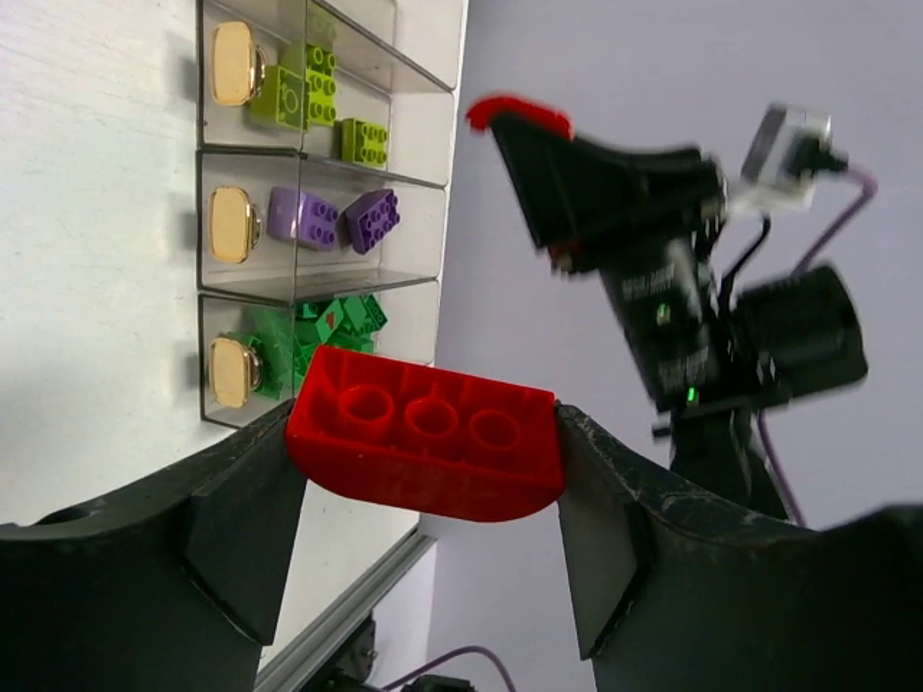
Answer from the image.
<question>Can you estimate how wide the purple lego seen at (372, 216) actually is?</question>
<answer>about 3.6 cm</answer>
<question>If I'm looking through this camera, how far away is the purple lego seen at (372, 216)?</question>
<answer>about 46.0 cm</answer>
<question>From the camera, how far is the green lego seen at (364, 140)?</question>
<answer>about 43.0 cm</answer>
